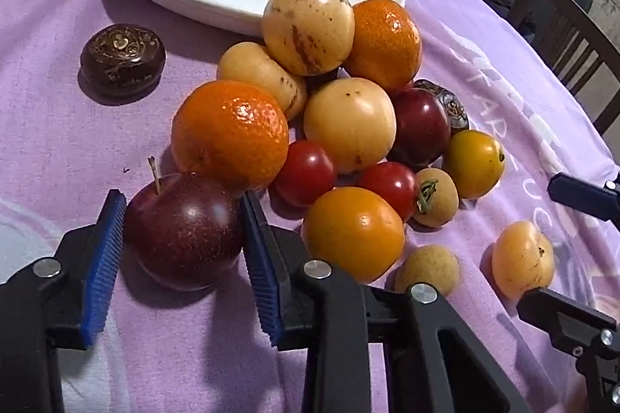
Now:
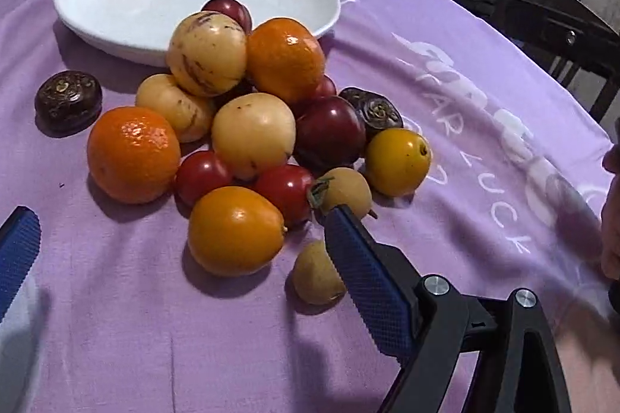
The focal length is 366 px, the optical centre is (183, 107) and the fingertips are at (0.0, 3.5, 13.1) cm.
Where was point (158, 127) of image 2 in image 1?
[271, 109]
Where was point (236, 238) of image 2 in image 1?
[365, 246]
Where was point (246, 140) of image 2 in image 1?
[355, 132]
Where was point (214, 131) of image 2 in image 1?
[314, 116]
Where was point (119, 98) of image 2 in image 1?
[182, 63]
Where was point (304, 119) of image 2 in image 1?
[399, 112]
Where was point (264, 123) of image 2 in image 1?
[372, 113]
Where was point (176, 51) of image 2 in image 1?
[283, 20]
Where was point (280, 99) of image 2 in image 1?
[381, 88]
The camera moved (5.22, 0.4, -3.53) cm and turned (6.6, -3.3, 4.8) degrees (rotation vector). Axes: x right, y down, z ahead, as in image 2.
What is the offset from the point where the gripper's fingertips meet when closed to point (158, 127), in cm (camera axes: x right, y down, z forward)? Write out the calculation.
Match in image 1: (271, 109)
Lens distortion: small
Corrected for the turn = (271, 109) rotated by (-6.6, 3.3, -4.8) degrees = (296, 143)
Parallax in x = 296 - 158 = 138 px
Pixels from centre = 296 - 183 = 113 px
Depth = (focal length × move right - pixels from centre × move ahead) / parallax = (366 × 5.22 - 113 × (-3.53)) / 138 = (1910.52 - (-398.89)) / 138 = 2309.41 / 138 = 16.7 cm
Right of the camera = (x - centre x) × depth / focal length = (158 - 183) × 16.7 / 366 = -1.1 cm
Down from the camera = (y - centre y) × depth / focal length = (127 - 107) × 16.7 / 366 = 0.9 cm
From the fingertips = (right, down, depth) - fingertips = (-1.1, 0.9, 16.7) - (0.0, 3.5, 13.1) = (-1.1, -2.6, 3.6) cm
Between the fingers? no
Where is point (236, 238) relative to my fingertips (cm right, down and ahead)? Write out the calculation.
Match in image 1: (365, 246)
Lens distortion: too large to triangulate
Estimated depth ≈ 13.2 cm
Right of the camera ≈ 2.0 cm
Down from the camera ≈ 5.0 cm
From the fingertips = (right, down, depth) - fingertips = (2.0, 5.0, 13.2) - (0.0, 3.5, 13.1) = (2.0, 1.5, 0.1) cm
Between the fingers? maybe
